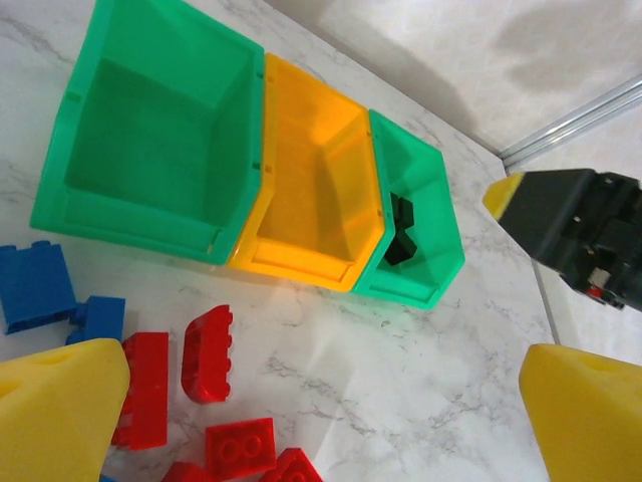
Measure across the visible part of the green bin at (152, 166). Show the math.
Actual span ~ 12.2 cm
Edges: (61, 104), (261, 145)
Apparent span = sqrt((261 - 61)**2 + (145 - 104)**2) = 204 px
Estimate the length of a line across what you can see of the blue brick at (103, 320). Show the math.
Actual span ~ 2.8 cm
Edges: (71, 320), (122, 320)
Apparent span = 122 - 71 = 51 px
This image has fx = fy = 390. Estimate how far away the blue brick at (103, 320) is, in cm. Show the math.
Distance = focal length * actual span / apparent span = 390 * 2.8 / 51 = 21.4 cm
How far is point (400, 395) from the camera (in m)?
0.390
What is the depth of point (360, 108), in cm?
38.8
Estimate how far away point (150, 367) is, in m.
0.229
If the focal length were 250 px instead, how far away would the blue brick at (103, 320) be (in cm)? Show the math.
Distance = focal length * actual span / apparent span = 250 * 2.8 / 51 = 13.7 cm
